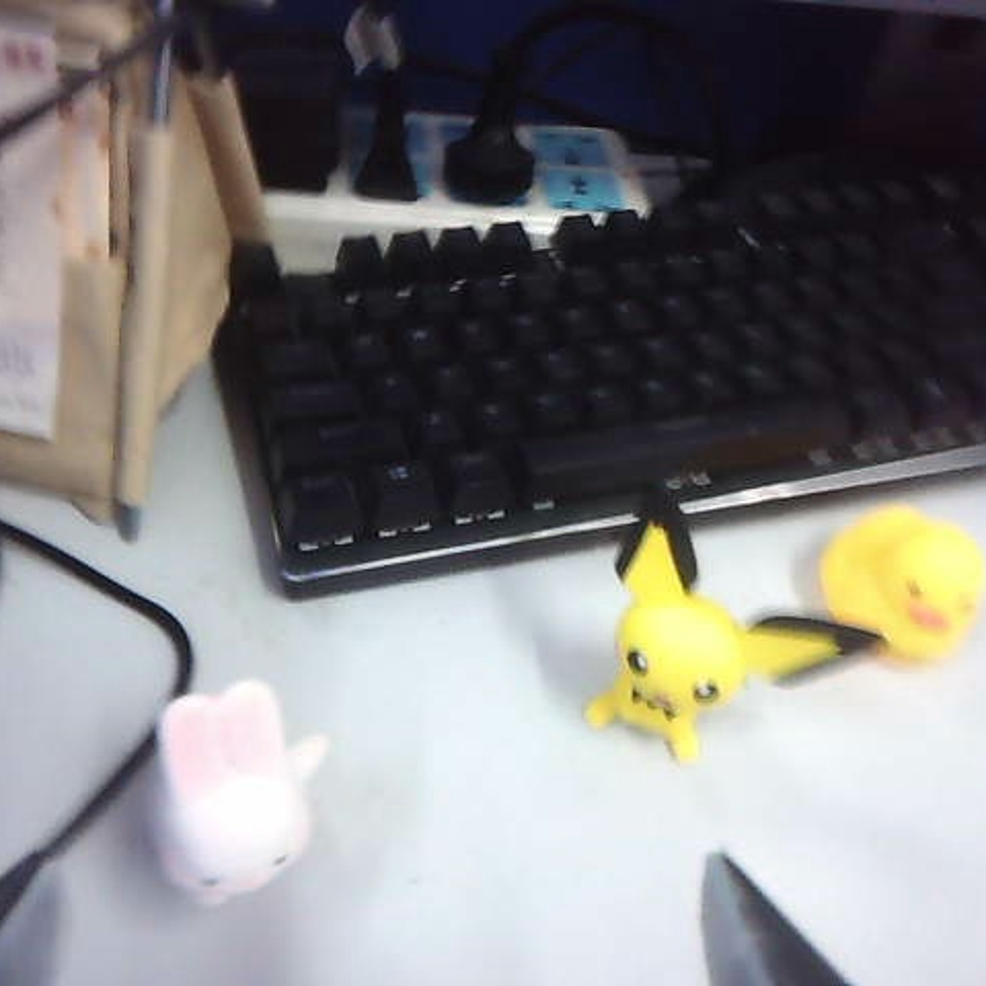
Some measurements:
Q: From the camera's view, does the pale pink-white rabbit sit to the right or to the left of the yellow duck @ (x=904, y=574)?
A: left
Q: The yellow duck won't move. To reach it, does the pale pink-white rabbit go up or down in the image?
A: up
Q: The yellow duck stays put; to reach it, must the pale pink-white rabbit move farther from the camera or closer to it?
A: farther
